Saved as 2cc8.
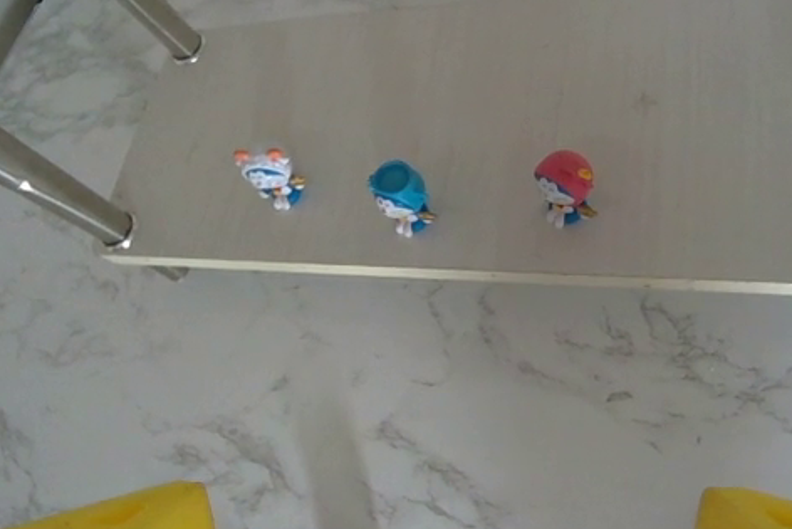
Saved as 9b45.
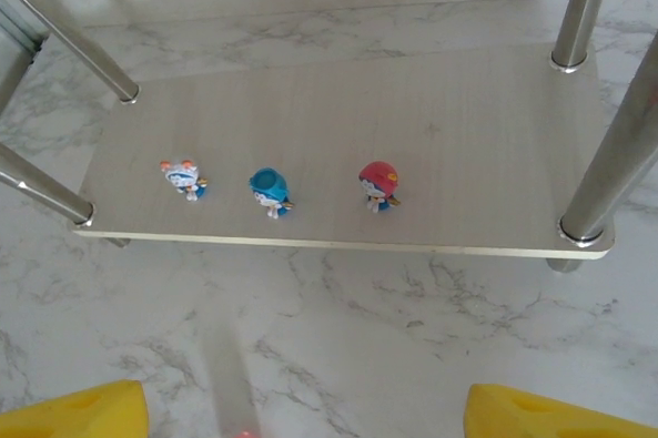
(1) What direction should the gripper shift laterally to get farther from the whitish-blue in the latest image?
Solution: right
